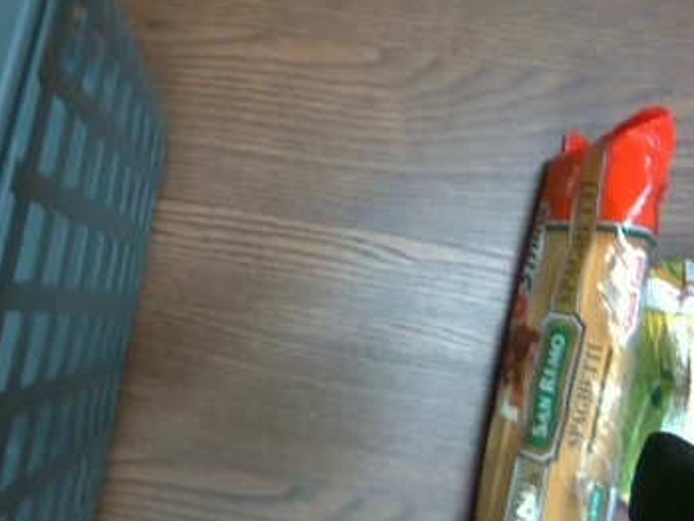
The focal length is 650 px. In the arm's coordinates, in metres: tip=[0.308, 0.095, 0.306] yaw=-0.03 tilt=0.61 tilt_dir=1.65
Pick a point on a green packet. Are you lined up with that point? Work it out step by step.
Green packet: pixel (691, 295)
Spot straight below the gripper: (316, 370)
Offset right in the picture ≈ 0.202 m
Offset up in the picture ≈ 0.043 m
Picture right, in the arm's axes = (cos(yaw), sin(yaw)) = (cos(-0.03), sin(-0.03)) = (1.000, -0.030)
Picture up, in the arm's axes = (-sin(yaw), cos(yaw)) = (0.030, 1.000)
Move = offset right × picture right + offset up × picture up = 0.202 × (1.000, -0.030) + 0.043 × (0.030, 1.000) = (0.203, 0.037) m
Target = tip + move = (0.308, 0.095) + (0.203, 0.037) = (0.511, 0.132) m
Distance to move = √(0.203² + 0.037²) = 0.206 m
Lined up (within 0.02 m)? 0.206 ≥ 0.02, so no
